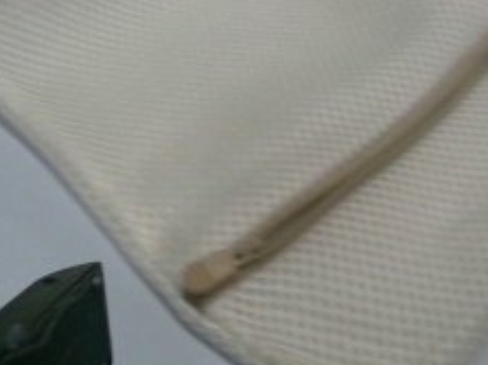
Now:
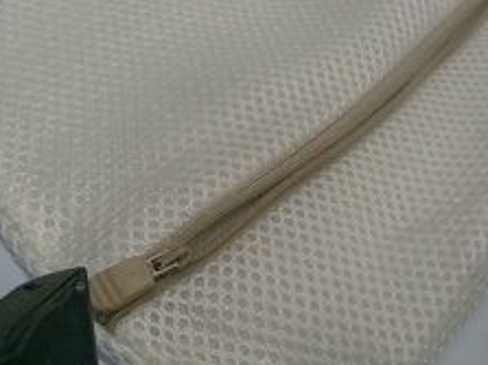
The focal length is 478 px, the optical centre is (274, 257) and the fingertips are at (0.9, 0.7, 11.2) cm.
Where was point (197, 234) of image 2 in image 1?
[272, 230]
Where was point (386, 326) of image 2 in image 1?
[441, 305]
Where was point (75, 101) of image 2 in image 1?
[166, 128]
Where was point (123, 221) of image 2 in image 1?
[209, 222]
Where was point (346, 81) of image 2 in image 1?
[399, 94]
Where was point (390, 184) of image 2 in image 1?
[443, 182]
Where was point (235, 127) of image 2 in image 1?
[300, 140]
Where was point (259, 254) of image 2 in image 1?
[325, 246]
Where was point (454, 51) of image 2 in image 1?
out of view
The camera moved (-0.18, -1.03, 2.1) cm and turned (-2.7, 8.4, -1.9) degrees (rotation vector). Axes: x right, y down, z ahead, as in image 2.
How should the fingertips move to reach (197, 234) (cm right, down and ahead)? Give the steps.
Match in image 1: (272, 230)
Lens distortion: small
Without the rotation = (272, 230) rotated by (2.7, -8.4, 1.9) degrees = (203, 206)
Shift in y = 206 - 234 = -28 px
Pixels from centre = 206 - 257 = -51 px
Depth = (focal length × move down - pixels from centre × move ahead) / shift = (478 × (-1.03) - (-51) × 2.1) / (-28) = (-492.34 - (-107.1)) / (-28) = -385.24 / (-28) = 13.8 cm
Right of the camera = (x - centre x) × depth / focal length = (197 - 274) × 13.8 / 478 = -2.2 cm
Down from the camera = (y - centre y) × depth / focal length = (234 - 257) × 13.8 / 478 = -0.7 cm
Offset = (right, down, depth) - fingertips = (-2.2, -0.7, 13.8) - (0.9, 0.7, 11.2) = (-3.1, -1.4, 2.6) cm
Between the fingers? no
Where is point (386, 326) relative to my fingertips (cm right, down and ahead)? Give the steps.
Match in image 1: (441, 305)
Lens distortion: small
Without the rotation = (441, 305) rotated by (2.7, -8.4, 1.9) degrees = (364, 285)
Shift in y = 285 - 326 = -41 px
Pixels from centre = 285 - 257 = 28 px
Depth = (focal length × move down - pixels from centre × move ahead) / shift = (478 × (-1.03) - 28 × 2.1) / (-41) = (-492.34 - 58.8) / (-41) = -551.14 / (-41) = 13.4 cm
Right of the camera = (x - centre x) × depth / focal length = (386 - 274) × 13.4 / 478 = 3.1 cm
Down from the camera = (y - centre y) × depth / focal length = (326 - 257) × 13.4 / 478 = 1.9 cm
Offset = (right, down, depth) - fingertips = (3.1, 1.9, 13.4) - (0.9, 0.7, 11.2) = (2.2, 1.2, 2.2) cm
Between the fingers? no
